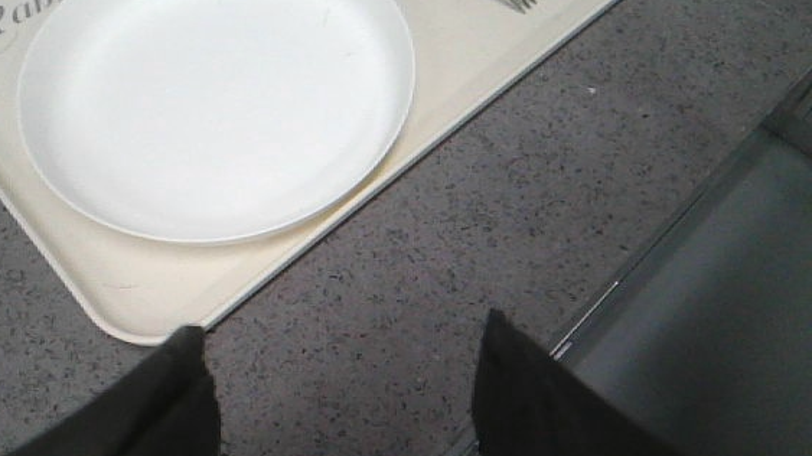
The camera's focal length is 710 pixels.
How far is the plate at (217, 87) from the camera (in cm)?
33.1
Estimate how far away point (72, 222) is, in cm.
31.6
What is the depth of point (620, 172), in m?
0.320
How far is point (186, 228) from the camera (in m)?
0.307
